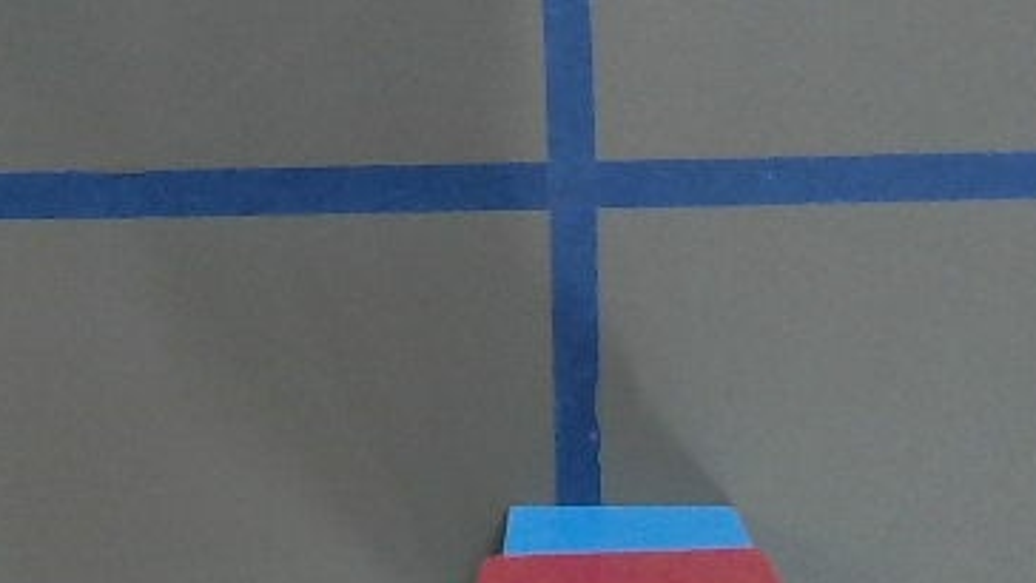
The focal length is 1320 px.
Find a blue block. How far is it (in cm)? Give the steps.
Location: (607, 527)
Opposite edges: (508, 528), (744, 528)
Size in the image = 744 - 508 = 236 px
Physical size ~ 4.9 cm
Distance = focal length * physical size / size in the image = 1320 * 4.9 / 236 = 27.4 cm
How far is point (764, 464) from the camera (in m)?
0.286
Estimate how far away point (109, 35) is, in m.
0.273
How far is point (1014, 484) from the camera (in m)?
0.287
